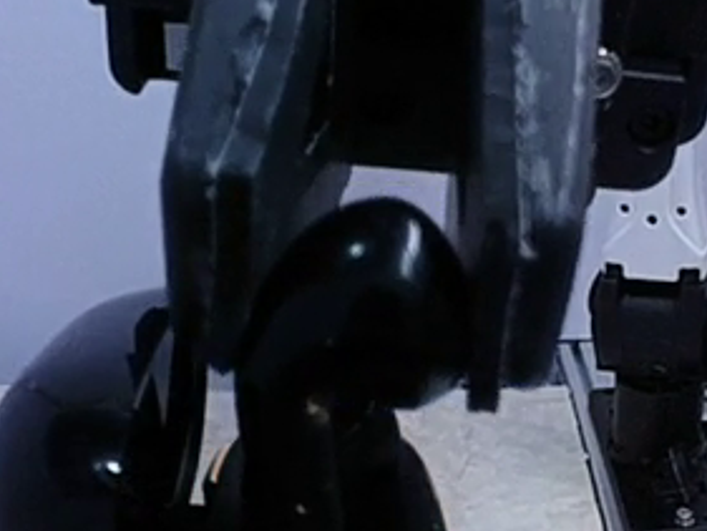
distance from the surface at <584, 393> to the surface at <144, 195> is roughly 42.4 centimetres
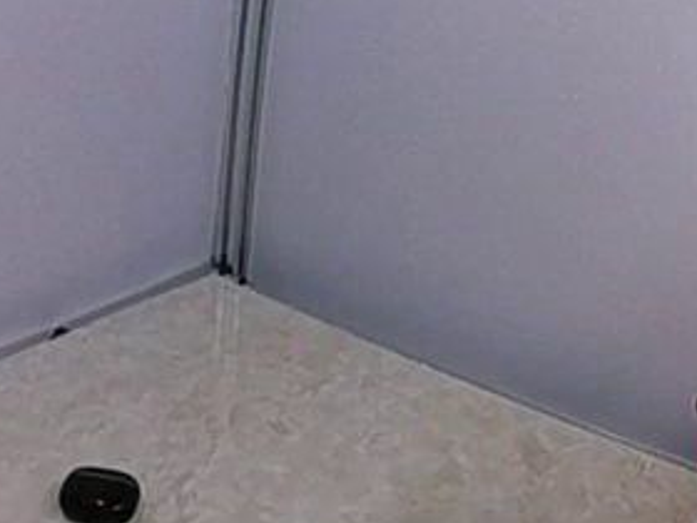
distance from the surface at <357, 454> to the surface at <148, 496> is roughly 16.8 centimetres
